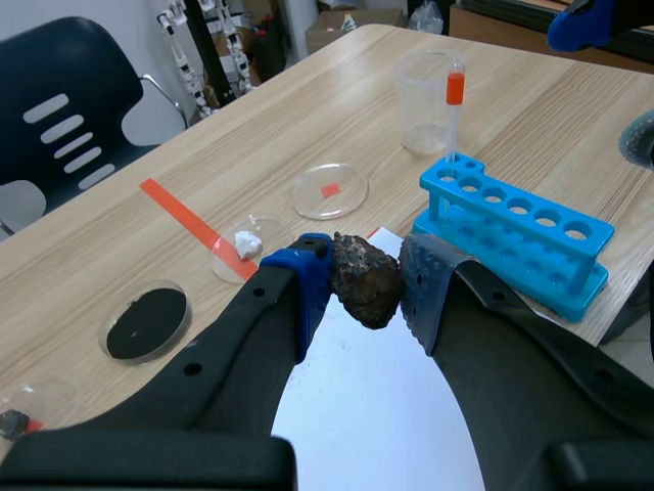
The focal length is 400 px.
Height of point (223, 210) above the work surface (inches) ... 0.0
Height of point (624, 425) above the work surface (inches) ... 9.2
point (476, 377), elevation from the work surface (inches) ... 8.0
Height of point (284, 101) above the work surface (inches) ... 0.0
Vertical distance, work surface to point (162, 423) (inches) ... 9.6
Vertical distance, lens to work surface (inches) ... 12.0
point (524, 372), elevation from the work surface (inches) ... 8.6
